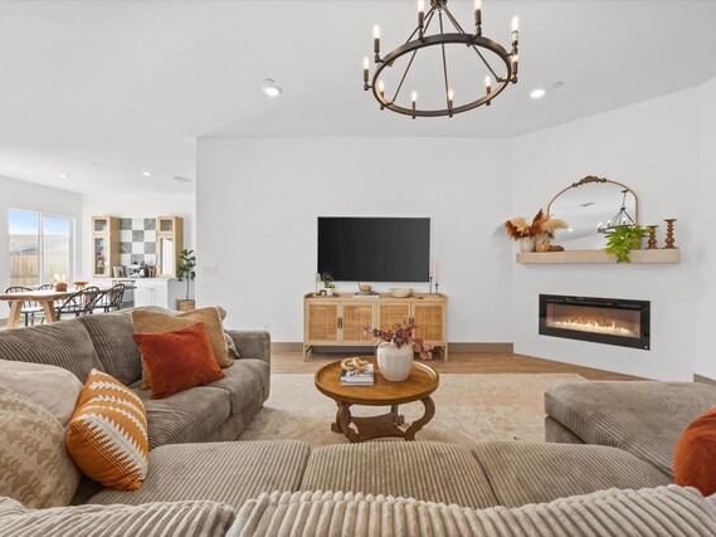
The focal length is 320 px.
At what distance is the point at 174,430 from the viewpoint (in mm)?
1460

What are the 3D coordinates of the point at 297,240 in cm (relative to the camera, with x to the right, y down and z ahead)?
(-76, -36, 421)

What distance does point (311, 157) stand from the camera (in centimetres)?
417

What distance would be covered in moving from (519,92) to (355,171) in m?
1.99

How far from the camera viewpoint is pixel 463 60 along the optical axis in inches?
98.2

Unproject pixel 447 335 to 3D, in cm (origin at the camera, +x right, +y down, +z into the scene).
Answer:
(114, 84, 401)

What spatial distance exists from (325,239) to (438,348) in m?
1.99

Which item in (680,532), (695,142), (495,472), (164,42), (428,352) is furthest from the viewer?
(695,142)

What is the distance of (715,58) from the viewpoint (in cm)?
244

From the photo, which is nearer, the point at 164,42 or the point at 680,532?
the point at 680,532

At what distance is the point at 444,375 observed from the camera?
127 inches

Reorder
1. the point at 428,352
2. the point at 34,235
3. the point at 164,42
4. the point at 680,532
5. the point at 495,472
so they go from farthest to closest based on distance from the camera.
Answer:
the point at 34,235
the point at 164,42
the point at 428,352
the point at 495,472
the point at 680,532

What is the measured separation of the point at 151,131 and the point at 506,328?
5016 mm

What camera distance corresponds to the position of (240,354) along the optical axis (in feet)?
8.05

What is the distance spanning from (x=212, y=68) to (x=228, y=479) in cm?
298

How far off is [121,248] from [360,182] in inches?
243

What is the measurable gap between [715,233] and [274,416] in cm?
410

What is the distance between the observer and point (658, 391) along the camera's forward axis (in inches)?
59.8

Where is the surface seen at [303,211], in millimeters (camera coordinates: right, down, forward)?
(-681, -731, 4193)

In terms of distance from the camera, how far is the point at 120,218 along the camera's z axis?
735 cm

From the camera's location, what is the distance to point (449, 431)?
2.14m

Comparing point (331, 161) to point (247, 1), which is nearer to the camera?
point (247, 1)

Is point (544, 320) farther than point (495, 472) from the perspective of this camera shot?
Yes
